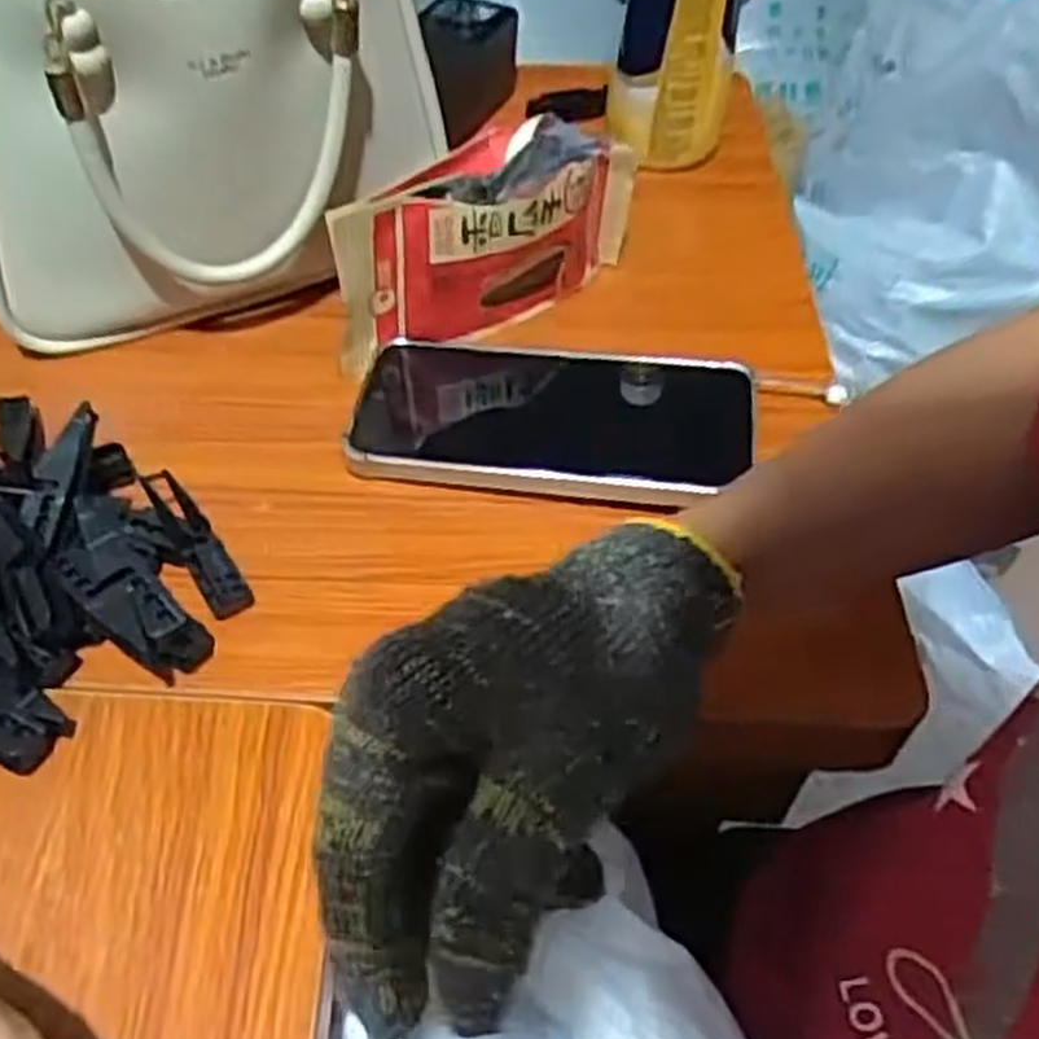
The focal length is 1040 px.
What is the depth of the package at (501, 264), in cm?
48.5
